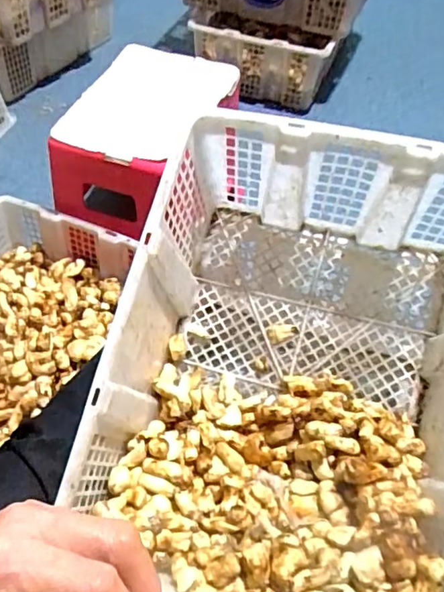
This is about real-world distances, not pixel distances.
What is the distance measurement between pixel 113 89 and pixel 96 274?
306 mm

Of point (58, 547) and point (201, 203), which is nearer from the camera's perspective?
point (58, 547)

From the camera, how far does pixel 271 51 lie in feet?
4.153

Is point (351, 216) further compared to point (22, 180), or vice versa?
point (22, 180)

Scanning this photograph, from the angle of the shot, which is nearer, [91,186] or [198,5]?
[91,186]

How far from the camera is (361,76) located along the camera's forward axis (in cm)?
143.8

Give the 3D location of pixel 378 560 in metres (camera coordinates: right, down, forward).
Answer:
(0.129, 0.223, 0.449)

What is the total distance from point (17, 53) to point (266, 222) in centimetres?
87.3

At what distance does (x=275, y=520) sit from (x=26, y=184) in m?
0.955

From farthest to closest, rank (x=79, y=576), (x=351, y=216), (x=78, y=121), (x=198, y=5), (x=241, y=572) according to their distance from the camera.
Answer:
(x=198, y=5) > (x=78, y=121) > (x=351, y=216) > (x=241, y=572) > (x=79, y=576)

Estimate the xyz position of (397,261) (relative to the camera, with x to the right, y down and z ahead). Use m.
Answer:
(0.201, -0.037, 0.657)

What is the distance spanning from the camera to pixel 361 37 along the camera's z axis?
4.879ft

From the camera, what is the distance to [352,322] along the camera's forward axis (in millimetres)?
645

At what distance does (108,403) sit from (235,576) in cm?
18.9

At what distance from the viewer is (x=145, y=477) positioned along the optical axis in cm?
54.2

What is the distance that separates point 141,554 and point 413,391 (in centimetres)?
46.5

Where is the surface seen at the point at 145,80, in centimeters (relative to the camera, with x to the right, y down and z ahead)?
(-13.3, -35.3, 89.3)

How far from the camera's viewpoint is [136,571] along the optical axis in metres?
0.219

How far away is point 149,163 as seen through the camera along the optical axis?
2.604 feet

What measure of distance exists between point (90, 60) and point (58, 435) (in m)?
1.190

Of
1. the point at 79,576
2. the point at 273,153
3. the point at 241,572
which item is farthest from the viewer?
the point at 273,153

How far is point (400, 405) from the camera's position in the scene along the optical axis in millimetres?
614

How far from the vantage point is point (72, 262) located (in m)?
0.930
